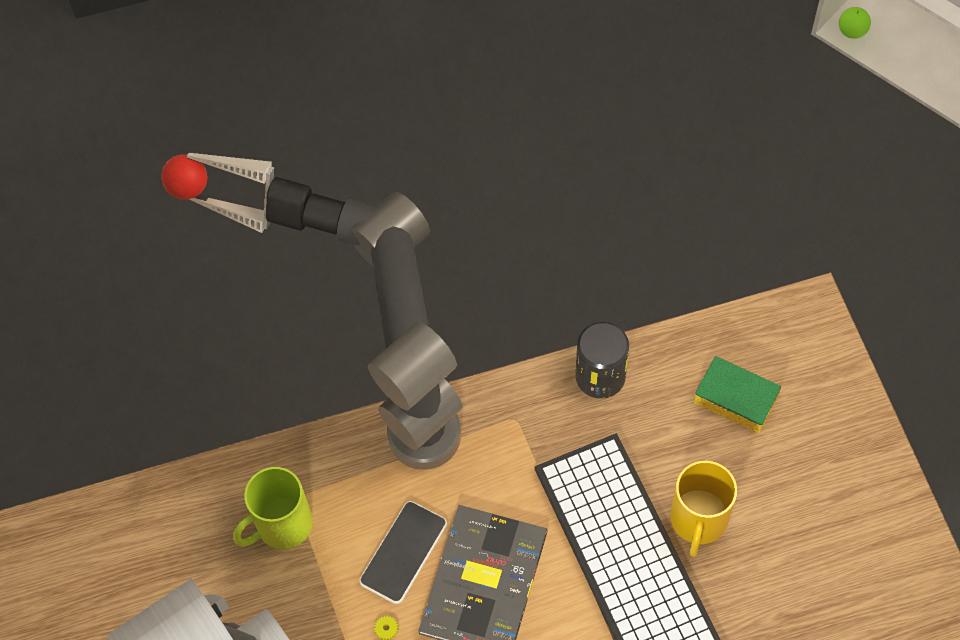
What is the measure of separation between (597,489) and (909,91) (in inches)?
61.34

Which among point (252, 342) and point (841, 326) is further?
point (252, 342)

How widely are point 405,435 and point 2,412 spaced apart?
125.4cm

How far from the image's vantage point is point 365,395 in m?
3.173

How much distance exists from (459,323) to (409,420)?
103.2 cm

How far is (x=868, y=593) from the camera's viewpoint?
2.230 metres

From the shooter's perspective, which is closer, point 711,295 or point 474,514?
point 474,514

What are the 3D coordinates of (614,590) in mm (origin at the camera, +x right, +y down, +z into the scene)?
(185, 372, 2227)

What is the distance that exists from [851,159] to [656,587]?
4.794 feet

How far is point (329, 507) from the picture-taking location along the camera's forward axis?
231.0 cm

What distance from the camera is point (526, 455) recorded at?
7.668ft

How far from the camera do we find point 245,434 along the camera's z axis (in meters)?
3.142

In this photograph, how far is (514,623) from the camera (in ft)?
7.247

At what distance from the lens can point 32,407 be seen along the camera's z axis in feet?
10.440

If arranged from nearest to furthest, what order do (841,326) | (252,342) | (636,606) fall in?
(636,606)
(841,326)
(252,342)

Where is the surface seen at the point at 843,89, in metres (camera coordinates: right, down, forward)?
(0.779, -0.494, 3.469)

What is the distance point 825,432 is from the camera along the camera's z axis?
7.681ft
